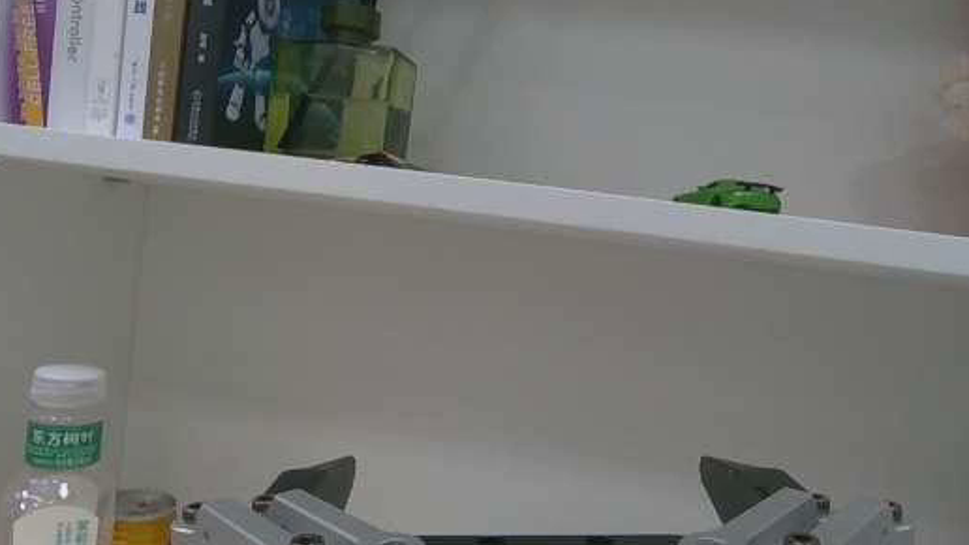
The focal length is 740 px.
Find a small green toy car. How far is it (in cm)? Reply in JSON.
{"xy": [727, 192], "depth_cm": 42.3}
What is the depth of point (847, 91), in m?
0.568
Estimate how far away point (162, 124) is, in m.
0.453
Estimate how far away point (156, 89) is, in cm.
45.3
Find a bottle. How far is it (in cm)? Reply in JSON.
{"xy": [57, 508], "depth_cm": 43.3}
